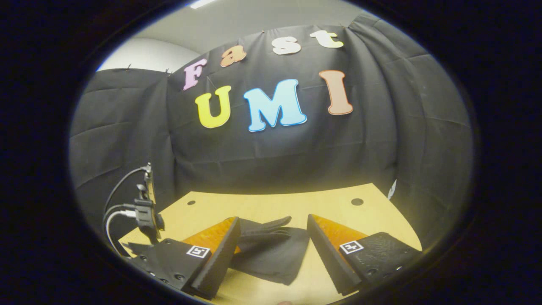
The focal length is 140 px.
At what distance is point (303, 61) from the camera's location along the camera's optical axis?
24.12 inches

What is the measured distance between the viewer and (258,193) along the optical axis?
842 mm

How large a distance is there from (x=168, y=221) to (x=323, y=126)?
98.0 cm

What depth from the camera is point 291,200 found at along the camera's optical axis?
594 mm

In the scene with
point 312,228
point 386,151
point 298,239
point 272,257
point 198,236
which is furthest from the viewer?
point 386,151

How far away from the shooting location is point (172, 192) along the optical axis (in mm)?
977

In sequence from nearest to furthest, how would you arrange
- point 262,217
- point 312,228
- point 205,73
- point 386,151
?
point 312,228 < point 262,217 < point 386,151 < point 205,73

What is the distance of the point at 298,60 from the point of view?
619 millimetres

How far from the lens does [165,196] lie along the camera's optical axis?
2.942 feet

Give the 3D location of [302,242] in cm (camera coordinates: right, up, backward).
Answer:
(9.1, -28.0, -30.8)

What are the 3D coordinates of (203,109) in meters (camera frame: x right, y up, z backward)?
(-0.487, 0.383, -0.831)

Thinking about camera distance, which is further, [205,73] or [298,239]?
[205,73]

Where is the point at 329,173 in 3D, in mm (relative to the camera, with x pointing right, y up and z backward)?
(335, -110, -727)

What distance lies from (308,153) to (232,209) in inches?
20.48

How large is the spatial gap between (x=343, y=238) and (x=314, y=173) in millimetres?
693

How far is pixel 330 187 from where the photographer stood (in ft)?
2.426

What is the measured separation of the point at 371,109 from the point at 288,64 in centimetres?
57.3

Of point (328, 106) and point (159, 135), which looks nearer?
point (328, 106)

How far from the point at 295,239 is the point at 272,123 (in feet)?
2.102

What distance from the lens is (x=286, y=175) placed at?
781 millimetres

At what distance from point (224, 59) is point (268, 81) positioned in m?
0.487

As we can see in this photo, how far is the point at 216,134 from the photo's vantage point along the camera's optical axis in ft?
2.753

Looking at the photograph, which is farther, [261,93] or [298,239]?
[261,93]
